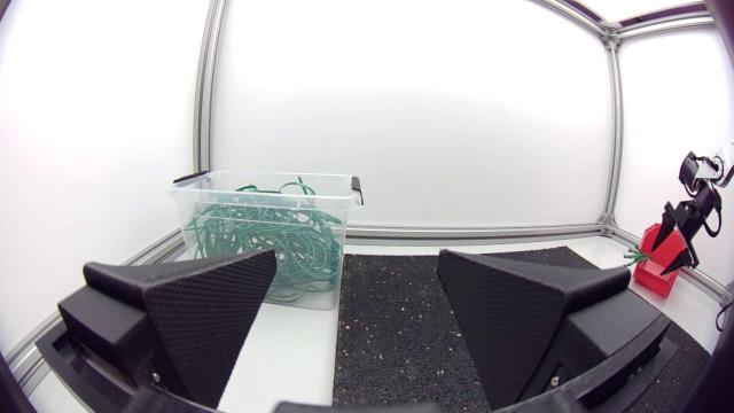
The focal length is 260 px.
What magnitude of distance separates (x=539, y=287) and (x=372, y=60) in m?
0.615

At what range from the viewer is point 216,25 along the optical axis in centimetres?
49.8

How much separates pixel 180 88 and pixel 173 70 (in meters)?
0.051

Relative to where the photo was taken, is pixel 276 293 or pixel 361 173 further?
pixel 361 173

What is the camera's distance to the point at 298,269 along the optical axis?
330mm

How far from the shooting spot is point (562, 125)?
596mm

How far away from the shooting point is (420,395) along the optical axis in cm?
18.9

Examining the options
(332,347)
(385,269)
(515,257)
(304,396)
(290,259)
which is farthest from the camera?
(515,257)

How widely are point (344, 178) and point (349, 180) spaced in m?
0.011

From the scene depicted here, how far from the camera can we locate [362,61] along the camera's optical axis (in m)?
0.565

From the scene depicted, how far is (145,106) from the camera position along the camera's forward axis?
0.356m

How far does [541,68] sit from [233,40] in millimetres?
865

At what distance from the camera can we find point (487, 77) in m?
0.573

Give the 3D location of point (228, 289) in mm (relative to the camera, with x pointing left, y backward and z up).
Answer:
(35, -61, -28)

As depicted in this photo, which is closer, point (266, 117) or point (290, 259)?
point (290, 259)

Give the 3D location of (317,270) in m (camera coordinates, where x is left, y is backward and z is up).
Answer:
(0.052, -0.330, -0.110)

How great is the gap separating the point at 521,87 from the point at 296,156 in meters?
0.632

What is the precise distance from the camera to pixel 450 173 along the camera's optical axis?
622mm

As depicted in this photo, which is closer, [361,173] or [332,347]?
[332,347]

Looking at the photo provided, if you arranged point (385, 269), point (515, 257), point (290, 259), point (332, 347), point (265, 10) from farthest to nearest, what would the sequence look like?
point (265, 10)
point (515, 257)
point (385, 269)
point (290, 259)
point (332, 347)

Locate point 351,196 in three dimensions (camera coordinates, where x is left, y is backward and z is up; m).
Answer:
(0.005, -0.307, -0.012)

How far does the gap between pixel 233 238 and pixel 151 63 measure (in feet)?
1.267

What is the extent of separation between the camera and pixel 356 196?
12.31 inches
